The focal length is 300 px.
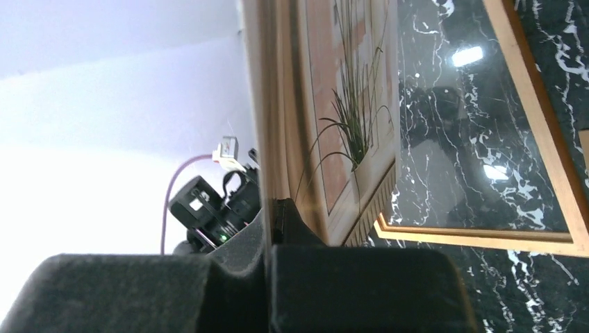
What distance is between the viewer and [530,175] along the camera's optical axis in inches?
13.68

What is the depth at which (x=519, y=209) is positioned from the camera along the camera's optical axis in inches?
14.60

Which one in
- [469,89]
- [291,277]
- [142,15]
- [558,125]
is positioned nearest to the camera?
[291,277]

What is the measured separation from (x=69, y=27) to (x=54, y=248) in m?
0.480

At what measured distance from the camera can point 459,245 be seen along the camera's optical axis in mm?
469

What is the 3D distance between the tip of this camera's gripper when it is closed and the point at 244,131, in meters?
0.733

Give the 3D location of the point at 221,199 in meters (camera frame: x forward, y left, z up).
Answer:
(0.479, 0.117, -0.048)

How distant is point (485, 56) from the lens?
34.3 centimetres

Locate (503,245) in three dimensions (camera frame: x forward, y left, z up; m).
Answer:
(0.384, -0.269, -0.097)

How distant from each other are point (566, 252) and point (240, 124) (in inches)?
28.64

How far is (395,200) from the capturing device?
1.814 feet

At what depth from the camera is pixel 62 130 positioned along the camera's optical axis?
0.668 m

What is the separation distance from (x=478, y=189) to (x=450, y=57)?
180mm

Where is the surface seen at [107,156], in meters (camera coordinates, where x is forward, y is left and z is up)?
(0.708, 0.445, 0.031)

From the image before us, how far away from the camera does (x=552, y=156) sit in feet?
1.013

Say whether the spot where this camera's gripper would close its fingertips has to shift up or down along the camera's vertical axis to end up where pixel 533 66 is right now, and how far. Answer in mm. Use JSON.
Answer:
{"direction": "up", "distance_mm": 124}

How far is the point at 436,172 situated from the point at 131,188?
67.3 cm

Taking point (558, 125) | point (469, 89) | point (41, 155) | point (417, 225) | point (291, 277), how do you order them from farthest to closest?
point (41, 155)
point (417, 225)
point (469, 89)
point (558, 125)
point (291, 277)

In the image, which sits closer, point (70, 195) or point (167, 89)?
point (70, 195)

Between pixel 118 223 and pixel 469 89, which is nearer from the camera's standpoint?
pixel 469 89

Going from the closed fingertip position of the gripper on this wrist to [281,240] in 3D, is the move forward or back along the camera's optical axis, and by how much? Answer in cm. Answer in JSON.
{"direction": "back", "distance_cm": 5.8}

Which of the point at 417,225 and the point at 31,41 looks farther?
the point at 31,41

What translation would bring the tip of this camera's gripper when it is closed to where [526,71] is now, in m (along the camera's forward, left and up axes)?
(0.155, -0.244, 0.118)

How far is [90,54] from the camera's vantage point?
0.683 meters

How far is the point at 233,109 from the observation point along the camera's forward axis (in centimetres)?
84.6

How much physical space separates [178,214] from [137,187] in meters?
0.357

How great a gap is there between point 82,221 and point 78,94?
0.293 meters
